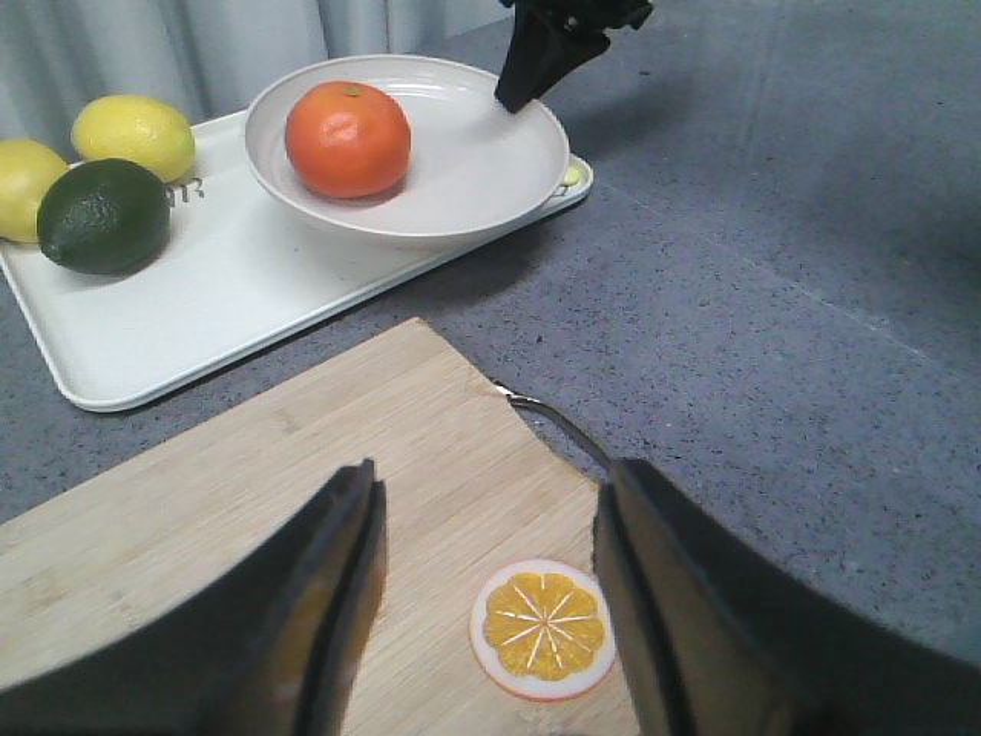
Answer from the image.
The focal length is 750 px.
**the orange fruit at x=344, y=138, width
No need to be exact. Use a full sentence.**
The orange fruit at x=344, y=138 is roughly 3 in across.

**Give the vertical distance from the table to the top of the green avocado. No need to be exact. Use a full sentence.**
Measured up from the table, the highest point of the green avocado is at 3 in.

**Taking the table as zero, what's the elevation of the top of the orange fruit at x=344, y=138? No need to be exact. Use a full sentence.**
The top of the orange fruit at x=344, y=138 is 4 in above the table.

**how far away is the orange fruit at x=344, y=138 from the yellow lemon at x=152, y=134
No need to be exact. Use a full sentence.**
A string stretched from the yellow lemon at x=152, y=134 to the orange fruit at x=344, y=138 would measure 7 in.

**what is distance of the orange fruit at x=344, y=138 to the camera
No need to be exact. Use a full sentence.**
Seen from the camera, the orange fruit at x=344, y=138 lies at a depth of 17 in.

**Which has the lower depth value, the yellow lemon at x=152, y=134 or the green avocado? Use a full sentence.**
Of the yellow lemon at x=152, y=134 and the green avocado, the shallower in depth is the green avocado.

